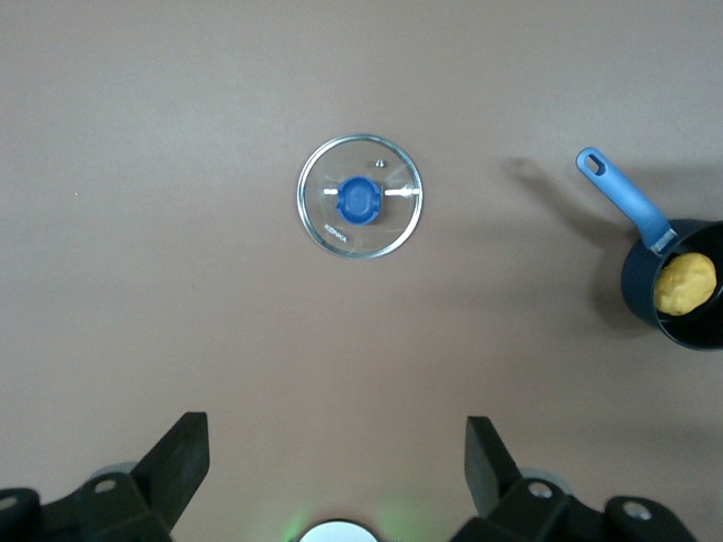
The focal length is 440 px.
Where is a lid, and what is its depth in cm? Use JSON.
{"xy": [390, 226], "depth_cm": 62.2}
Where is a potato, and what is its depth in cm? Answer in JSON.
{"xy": [686, 283], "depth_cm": 57.8}
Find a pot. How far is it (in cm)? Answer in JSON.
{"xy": [635, 277], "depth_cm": 59.2}
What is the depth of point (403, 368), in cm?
66.6
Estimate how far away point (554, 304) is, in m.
0.642
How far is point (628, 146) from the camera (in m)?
0.594
